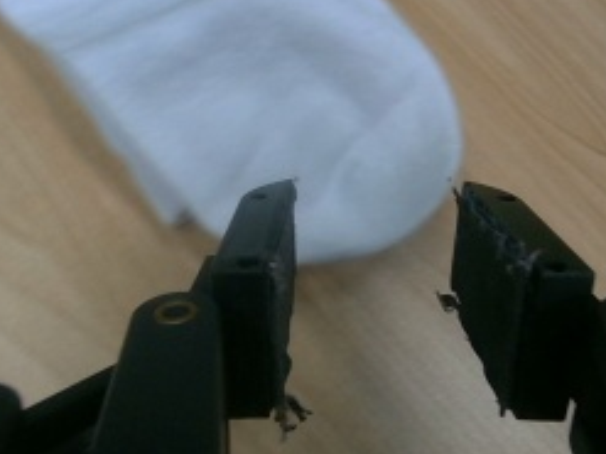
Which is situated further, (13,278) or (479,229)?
(13,278)

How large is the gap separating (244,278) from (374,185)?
83mm

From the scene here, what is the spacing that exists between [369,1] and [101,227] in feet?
0.34

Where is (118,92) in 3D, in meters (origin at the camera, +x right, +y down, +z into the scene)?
(-0.050, -0.037, 0.146)

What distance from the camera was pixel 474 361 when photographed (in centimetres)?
15.1

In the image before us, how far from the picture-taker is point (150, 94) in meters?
0.14

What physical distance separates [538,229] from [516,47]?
12.7cm

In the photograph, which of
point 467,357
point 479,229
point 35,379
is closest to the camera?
point 479,229

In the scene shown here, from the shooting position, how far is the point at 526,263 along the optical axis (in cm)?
7.4

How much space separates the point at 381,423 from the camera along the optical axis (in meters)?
0.14

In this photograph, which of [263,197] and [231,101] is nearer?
[263,197]

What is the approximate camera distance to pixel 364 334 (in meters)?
0.15

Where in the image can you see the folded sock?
(209,67)

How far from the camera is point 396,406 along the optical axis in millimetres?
144

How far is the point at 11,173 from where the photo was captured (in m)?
0.14

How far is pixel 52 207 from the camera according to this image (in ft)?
0.47

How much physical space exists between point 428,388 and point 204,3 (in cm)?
12.5

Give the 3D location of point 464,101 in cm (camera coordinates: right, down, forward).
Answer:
(5.4, -4.2, 17.4)
